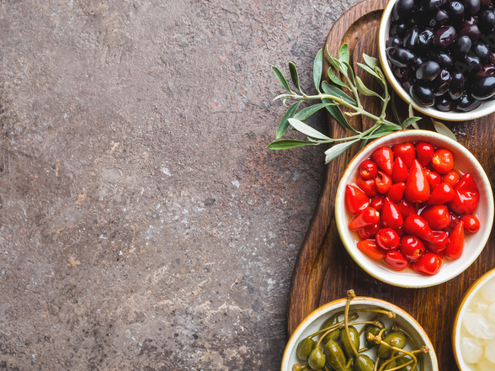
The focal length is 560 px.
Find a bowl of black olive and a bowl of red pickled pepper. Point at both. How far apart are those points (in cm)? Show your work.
Bowl of black olive: at (457, 41), depth: about 32.3 cm
Bowl of red pickled pepper: at (414, 209), depth: about 35.2 cm
Gap in the image plane: about 9.9 cm
Depth gap = 35.2 - 32.3 = 2.9 cm
Straight-line distance = sqrt(gap in the image plane^2 + depth gap^2) = sqrt(9.9^2 + 2.9^2) = 10.3 cm
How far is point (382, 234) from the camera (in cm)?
34.2
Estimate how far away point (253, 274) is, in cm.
41.5
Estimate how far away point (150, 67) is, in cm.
41.7
